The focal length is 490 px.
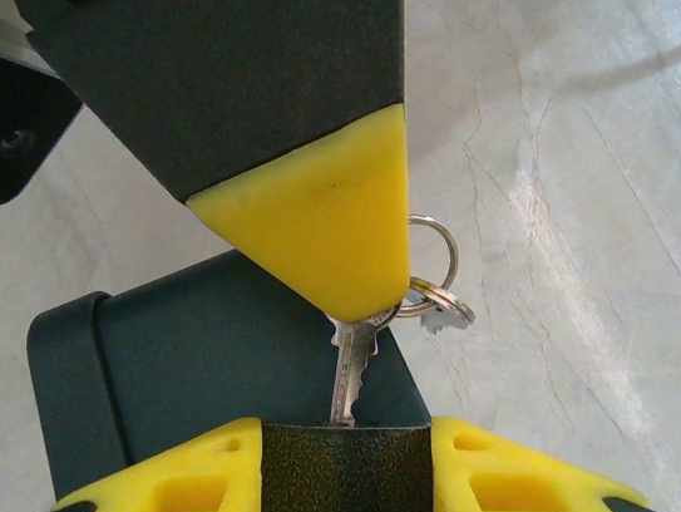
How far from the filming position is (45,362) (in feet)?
0.38

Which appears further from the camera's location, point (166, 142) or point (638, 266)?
point (638, 266)

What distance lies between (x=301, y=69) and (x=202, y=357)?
69 millimetres

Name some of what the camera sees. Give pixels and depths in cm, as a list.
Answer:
- key (351,374): 9.5 cm

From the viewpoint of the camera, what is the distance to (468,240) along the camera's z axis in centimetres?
24.5

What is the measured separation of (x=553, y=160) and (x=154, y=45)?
0.771ft

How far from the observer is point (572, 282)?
23.5 centimetres

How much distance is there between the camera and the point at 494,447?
0.254 feet

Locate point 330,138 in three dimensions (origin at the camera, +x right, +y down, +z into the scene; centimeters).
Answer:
(-0.1, -1.6, 6.9)

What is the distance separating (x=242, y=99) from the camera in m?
0.07

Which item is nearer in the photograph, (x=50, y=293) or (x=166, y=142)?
(x=166, y=142)

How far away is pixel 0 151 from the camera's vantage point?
118mm

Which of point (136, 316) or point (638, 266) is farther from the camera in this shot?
point (638, 266)

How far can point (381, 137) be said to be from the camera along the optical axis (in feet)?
0.23

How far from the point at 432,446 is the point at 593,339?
17.9 cm

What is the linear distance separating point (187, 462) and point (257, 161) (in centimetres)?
4.6

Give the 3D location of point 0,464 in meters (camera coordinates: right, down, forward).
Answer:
(-0.154, 0.094, 0.220)

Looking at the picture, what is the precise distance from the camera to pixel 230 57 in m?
0.07
